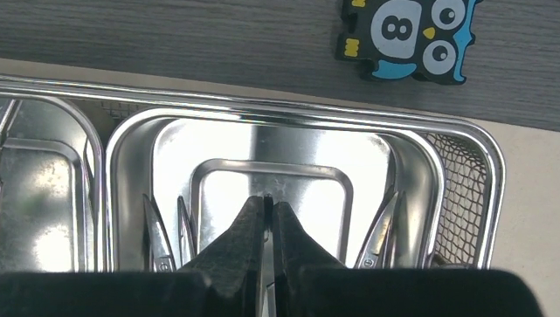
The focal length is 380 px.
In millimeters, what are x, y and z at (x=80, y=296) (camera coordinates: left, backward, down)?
(17, -32, 12)

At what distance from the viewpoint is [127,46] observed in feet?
0.698

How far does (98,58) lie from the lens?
0.700ft

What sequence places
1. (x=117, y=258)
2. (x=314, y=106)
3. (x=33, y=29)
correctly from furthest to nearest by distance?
(x=33, y=29), (x=117, y=258), (x=314, y=106)

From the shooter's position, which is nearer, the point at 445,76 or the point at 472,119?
the point at 445,76

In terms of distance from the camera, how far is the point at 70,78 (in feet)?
0.706

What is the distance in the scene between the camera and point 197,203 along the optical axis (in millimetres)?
224

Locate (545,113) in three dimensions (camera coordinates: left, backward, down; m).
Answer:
(-0.158, -0.224, -0.027)

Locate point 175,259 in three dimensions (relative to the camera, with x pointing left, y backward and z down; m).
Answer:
(0.064, -0.228, 0.062)

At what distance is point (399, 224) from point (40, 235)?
21.5 centimetres

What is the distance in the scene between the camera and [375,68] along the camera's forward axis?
20.0 cm

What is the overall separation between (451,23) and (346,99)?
6.6 cm

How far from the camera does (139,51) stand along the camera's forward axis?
0.213m

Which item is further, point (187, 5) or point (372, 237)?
point (372, 237)

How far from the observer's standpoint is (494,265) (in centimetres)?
24.1

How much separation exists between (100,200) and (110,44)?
0.305ft

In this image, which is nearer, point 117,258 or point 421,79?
point 117,258

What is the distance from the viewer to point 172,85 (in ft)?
0.709

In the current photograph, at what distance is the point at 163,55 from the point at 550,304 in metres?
0.292

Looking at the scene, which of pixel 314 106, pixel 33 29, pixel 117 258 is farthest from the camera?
pixel 33 29

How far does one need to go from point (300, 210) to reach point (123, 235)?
0.326 feet

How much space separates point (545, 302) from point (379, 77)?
0.624 feet

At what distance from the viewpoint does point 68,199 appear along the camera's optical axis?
0.221 meters
